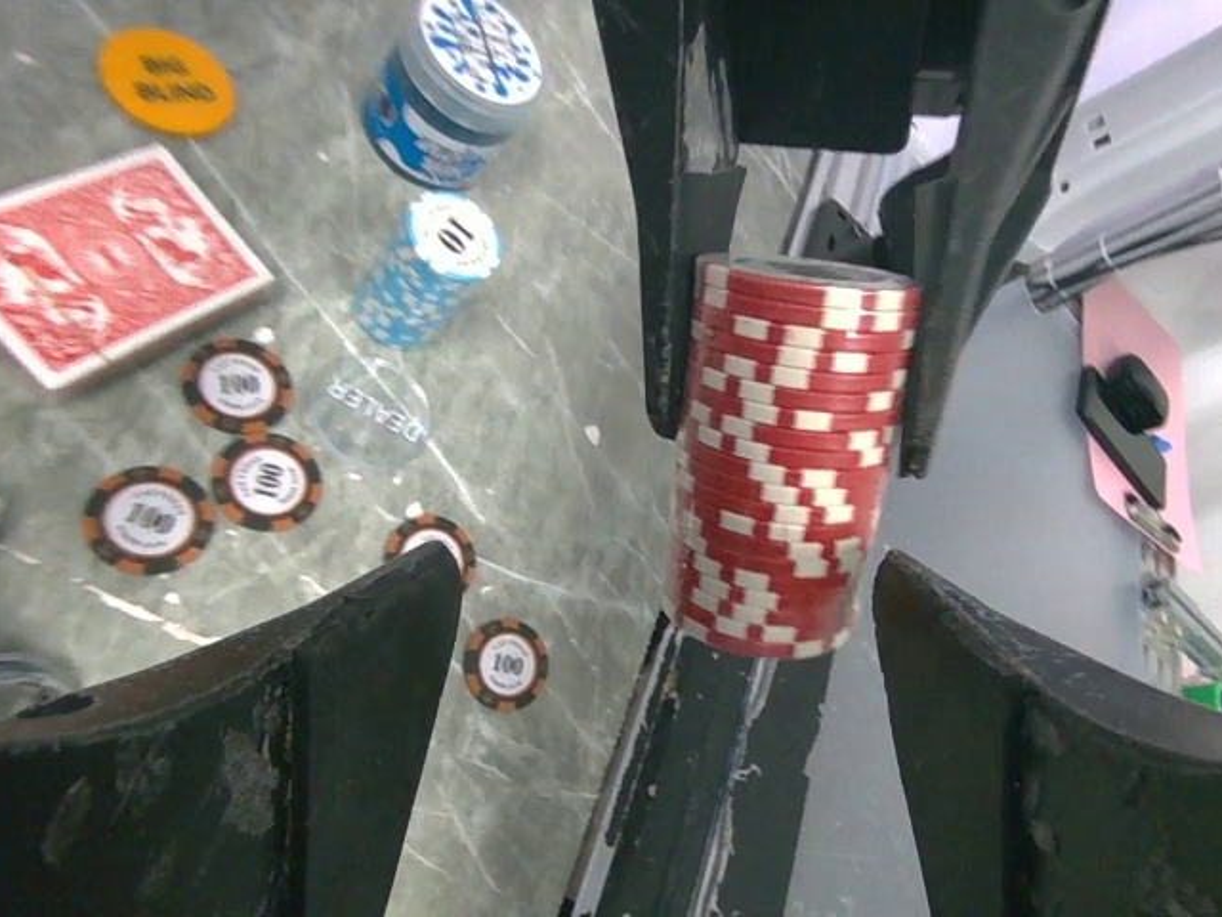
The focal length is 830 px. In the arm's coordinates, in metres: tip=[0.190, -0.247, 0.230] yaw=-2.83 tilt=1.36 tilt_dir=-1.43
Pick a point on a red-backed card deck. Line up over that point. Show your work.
Red-backed card deck: at (94, 262)
Where the gripper would land: (663, 560)
Error right in the image ≈ -0.108 m
Error up in the image ≈ 0.136 m
Image right, in the arm's axes = (cos(yaw), sin(yaw)) = (cos(-2.83), sin(-2.83)) = (-0.952, -0.307)
Image up, in the arm's axes = (-sin(yaw), cos(yaw)) = (0.307, -0.952)
Move = error right * image right + error up * image up = -0.108 * (-0.952, -0.307) + 0.136 * (0.307, -0.952) = (0.145, -0.096) m
Goal = tip + move = (0.190, -0.247) + (0.145, -0.096) = (0.335, -0.343) m
Length of the move = sqrt(0.145^2 + (-0.096)^2) = 0.174 m
Lined up before moving (within 0.02 m)? 0.174 >= 0.02, so no
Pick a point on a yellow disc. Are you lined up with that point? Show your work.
Yellow disc: at (167, 81)
Where the gripper would land: (663, 560)
Error right in the image ≈ -0.106 m
Error up in the image ≈ 0.237 m
Image right, in the arm's axes = (cos(yaw), sin(yaw)) = (cos(-2.83), sin(-2.83)) = (-0.952, -0.307)
Image up, in the arm's axes = (-sin(yaw), cos(yaw)) = (0.307, -0.952)
Move = error right * image right + error up * image up = -0.106 * (-0.952, -0.307) + 0.237 * (0.307, -0.952) = (0.174, -0.193) m
Goal = tip + move = (0.190, -0.247) + (0.174, -0.193) = (0.364, -0.440) m
Length of the move = sqrt(0.174^2 + (-0.193)^2) = 0.260 m
Lined up (within 0.02 m)? 0.260 >= 0.02, so no
